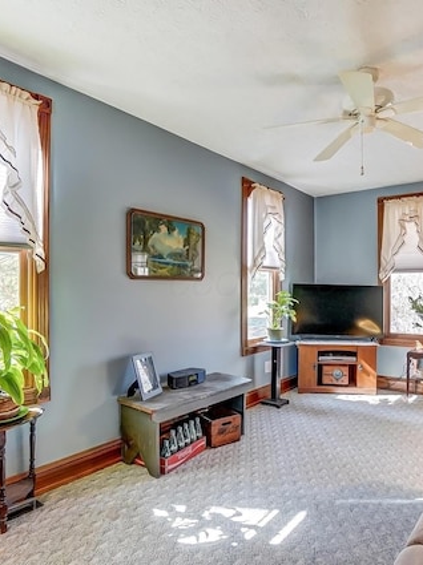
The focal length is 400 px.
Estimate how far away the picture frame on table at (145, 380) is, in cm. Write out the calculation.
Endpoints: (140, 353), (152, 397)
Real span ≈ 34.5 cm
Span in the image = √((152 - 140)² + (397 - 353)²) = 46 px
Depth = focal length × real span / span in the image = 400 × 34.5 / 46 = 300.0 cm
